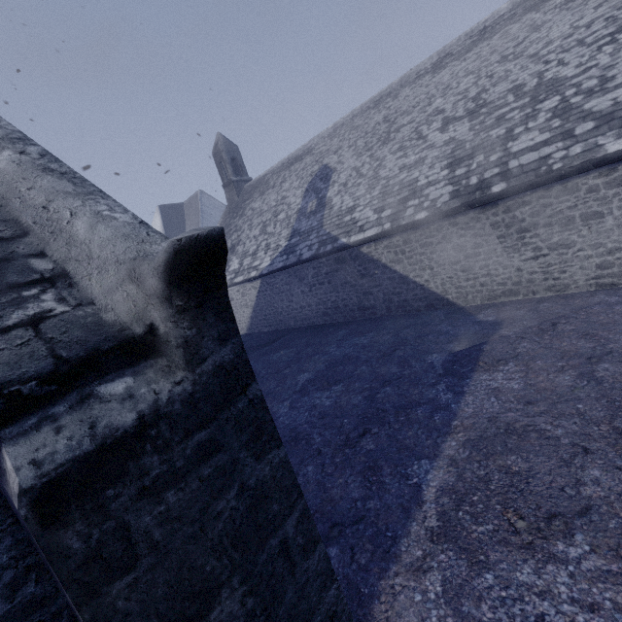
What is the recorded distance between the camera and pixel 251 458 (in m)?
1.97

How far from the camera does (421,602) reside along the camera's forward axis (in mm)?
2572

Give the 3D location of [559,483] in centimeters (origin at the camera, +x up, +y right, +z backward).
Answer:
(-175, 251, -315)

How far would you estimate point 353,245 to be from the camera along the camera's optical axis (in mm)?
10922

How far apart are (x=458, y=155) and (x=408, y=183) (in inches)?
62.6

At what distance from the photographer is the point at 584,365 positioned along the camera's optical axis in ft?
15.8

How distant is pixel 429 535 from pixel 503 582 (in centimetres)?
69

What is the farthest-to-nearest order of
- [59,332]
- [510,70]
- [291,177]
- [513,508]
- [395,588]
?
1. [291,177]
2. [510,70]
3. [513,508]
4. [395,588]
5. [59,332]

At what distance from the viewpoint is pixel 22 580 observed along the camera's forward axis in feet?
4.77

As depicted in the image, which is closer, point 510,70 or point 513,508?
point 513,508

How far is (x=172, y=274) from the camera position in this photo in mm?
1638

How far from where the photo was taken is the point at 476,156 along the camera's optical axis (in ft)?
28.8

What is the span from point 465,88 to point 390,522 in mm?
13143

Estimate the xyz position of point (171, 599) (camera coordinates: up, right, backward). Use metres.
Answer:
(-1.45, -0.70, -1.57)

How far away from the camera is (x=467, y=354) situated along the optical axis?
6426 millimetres

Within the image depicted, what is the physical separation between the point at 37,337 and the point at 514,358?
6.60 meters

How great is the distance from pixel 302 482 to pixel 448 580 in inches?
85.8

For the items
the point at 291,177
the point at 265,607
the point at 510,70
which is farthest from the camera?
the point at 291,177

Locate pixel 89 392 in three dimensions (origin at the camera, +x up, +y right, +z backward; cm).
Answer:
(-41, -111, -157)

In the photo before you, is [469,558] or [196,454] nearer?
[196,454]

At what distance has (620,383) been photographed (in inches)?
165

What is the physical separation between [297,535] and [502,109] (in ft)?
37.9

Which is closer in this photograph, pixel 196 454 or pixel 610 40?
pixel 196 454
